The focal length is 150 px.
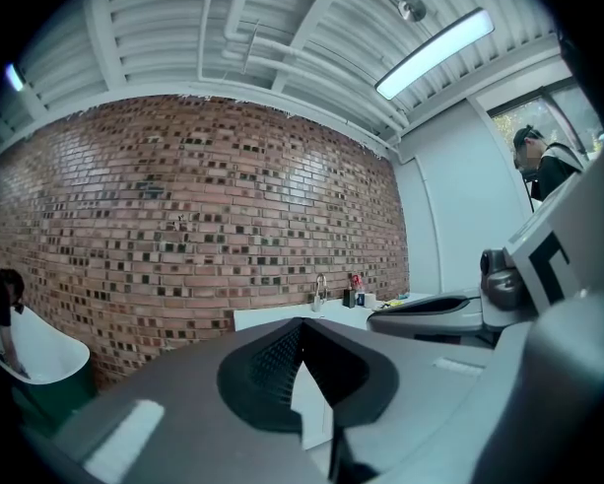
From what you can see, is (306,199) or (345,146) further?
(345,146)

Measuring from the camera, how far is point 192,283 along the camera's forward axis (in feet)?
2.240

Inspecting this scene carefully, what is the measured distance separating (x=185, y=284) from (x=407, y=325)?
3.044 ft

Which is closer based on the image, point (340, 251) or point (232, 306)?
point (232, 306)

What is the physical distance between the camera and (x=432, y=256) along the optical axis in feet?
4.437

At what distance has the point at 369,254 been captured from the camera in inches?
50.44

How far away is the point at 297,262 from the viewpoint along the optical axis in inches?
38.00

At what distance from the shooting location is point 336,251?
3.667ft

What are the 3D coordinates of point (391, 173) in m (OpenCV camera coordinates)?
(1.231, -0.941, 1.767)

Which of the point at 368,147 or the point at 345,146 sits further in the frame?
the point at 368,147

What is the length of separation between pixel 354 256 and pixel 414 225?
3.506ft

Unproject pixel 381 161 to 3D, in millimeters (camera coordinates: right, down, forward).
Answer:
(1070, -1091, 1720)

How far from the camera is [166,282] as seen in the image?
2.027 ft

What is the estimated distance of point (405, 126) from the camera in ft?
4.614

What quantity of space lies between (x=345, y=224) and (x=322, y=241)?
281mm

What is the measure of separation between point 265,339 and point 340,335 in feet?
0.143

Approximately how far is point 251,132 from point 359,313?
4.969ft

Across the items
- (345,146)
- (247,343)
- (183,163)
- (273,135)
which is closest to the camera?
(247,343)

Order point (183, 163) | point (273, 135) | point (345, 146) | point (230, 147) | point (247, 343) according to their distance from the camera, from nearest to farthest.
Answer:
point (247, 343)
point (183, 163)
point (230, 147)
point (273, 135)
point (345, 146)

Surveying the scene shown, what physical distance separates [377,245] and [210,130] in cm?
171.8

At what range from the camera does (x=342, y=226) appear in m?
1.184

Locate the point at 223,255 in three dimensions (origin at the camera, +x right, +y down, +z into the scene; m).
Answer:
(-0.445, 0.077, 0.777)

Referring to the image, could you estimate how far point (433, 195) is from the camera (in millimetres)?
1363
